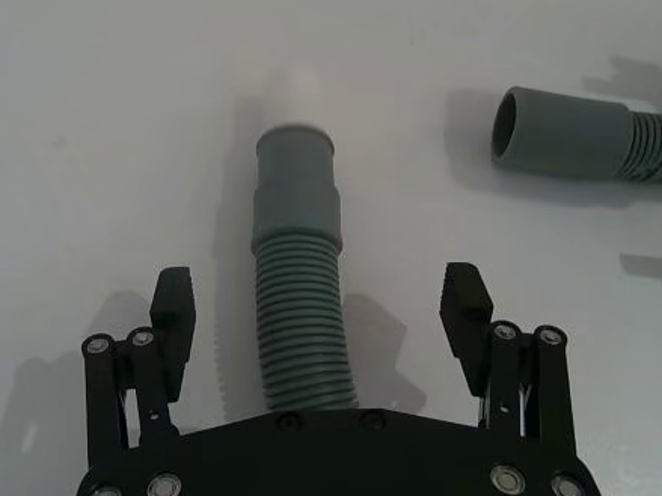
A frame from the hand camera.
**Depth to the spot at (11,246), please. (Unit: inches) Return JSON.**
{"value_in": 8.1}

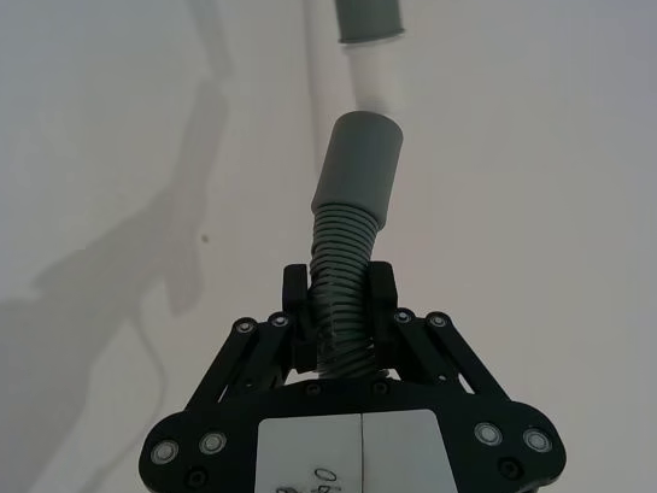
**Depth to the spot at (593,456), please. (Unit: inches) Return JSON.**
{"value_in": 16.1}

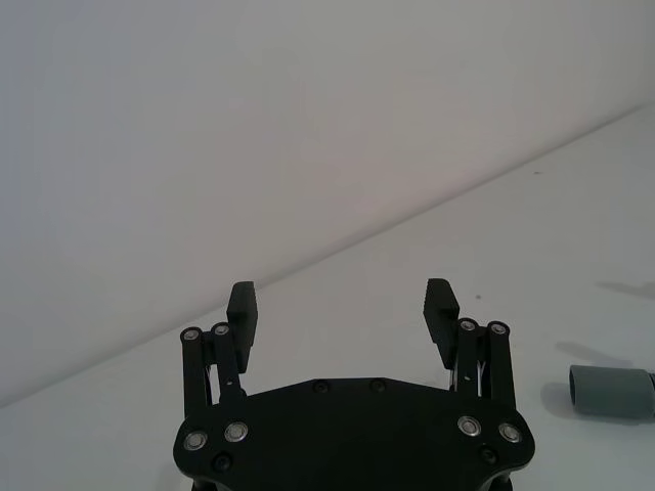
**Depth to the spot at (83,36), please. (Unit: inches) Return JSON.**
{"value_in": 11.8}

